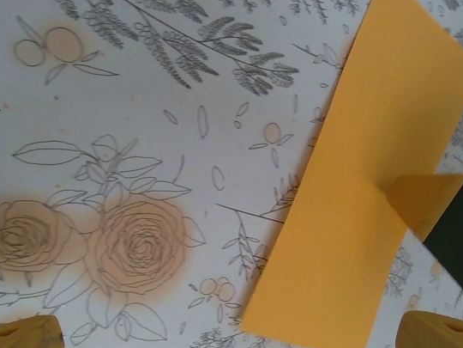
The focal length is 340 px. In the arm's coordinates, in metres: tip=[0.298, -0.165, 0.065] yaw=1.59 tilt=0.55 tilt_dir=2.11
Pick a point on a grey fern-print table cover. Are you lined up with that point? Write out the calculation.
Grey fern-print table cover: at (135, 135)
Spot straight below the gripper: (164, 266)
Error right in the picture ≈ -0.009 m
Error up in the picture ≈ 0.055 m
Picture right, in the arm's axes = (cos(yaw), sin(yaw)) = (cos(1.59), sin(1.59)) = (-0.019, 1.000)
Picture up, in the arm's axes = (-sin(yaw), cos(yaw)) = (-1.000, -0.019)
Move = error right * picture right + error up * picture up = -0.009 * (-0.019, 1.000) + 0.055 * (-1.000, -0.019) = (-0.055, -0.010) m
New position = tip + move = (0.298, -0.165) + (-0.055, -0.010) = (0.243, -0.175) m
Length of the move = sqrt((-0.055)^2 + (-0.010)^2) = 0.056 m
Lined up (within 0.02 m)? 0.056 >= 0.02, so no
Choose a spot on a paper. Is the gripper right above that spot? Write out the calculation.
Paper: at (409, 79)
Spot straight below the gripper: (164, 266)
Error right in the picture ≈ 0.145 m
Error up in the picture ≈ 0.083 m
Picture right, in the arm's axes = (cos(yaw), sin(yaw)) = (cos(1.59), sin(1.59)) = (-0.019, 1.000)
Picture up, in the arm's axes = (-sin(yaw), cos(yaw)) = (-1.000, -0.019)
Move = error right * picture right + error up * picture up = 0.145 * (-0.019, 1.000) + 0.083 * (-1.000, -0.019) = (-0.086, 0.143) m
New position = tip + move = (0.298, -0.165) + (-0.086, 0.143) = (0.212, -0.022) m
Length of the move = sqrt((-0.086)^2 + 0.143^2) = 0.167 m
Lined up (within 0.02 m)? 0.167 >= 0.02, so no
